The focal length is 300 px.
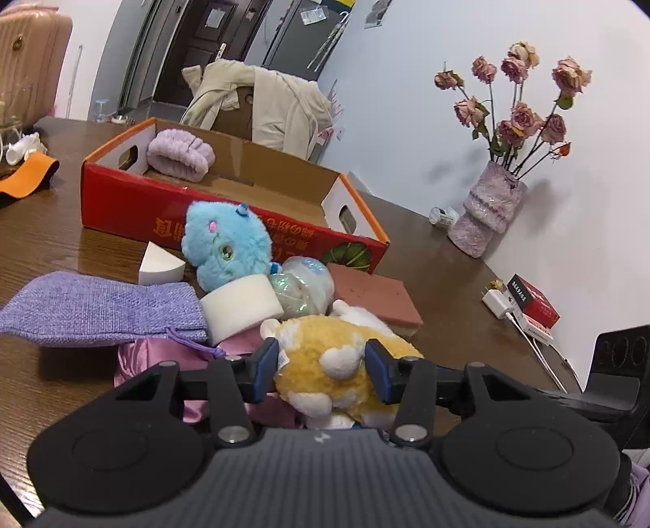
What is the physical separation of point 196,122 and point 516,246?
42.51 inches

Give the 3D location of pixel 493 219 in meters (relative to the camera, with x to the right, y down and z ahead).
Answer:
(0.416, -0.126, 0.655)

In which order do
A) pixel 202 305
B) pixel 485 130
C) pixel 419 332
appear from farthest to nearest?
pixel 485 130 > pixel 419 332 > pixel 202 305

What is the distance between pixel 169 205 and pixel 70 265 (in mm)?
111

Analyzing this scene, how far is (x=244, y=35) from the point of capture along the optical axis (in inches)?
129.88

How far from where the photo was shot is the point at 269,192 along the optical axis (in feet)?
1.592

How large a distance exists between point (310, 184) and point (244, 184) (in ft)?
0.362

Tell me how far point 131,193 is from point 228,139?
239mm

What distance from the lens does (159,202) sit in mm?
241

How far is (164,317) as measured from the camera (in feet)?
0.534

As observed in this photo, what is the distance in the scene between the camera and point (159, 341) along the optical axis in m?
0.148

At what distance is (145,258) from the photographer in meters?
0.224

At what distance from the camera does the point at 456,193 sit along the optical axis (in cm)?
90.1

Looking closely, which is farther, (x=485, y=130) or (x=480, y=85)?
(x=480, y=85)

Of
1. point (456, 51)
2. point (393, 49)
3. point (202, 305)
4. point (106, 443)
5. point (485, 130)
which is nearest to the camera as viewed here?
point (106, 443)

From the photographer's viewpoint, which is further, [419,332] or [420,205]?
[420,205]

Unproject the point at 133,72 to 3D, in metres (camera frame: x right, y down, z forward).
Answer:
(-2.266, -2.351, 2.478)

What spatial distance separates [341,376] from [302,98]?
1.106 m

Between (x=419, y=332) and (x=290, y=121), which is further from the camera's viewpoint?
(x=290, y=121)

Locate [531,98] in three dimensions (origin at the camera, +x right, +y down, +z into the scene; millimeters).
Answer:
(603, -501, 616)

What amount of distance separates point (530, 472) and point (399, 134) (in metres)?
1.403

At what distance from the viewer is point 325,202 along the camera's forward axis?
508 mm

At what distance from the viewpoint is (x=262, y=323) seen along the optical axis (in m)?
0.185
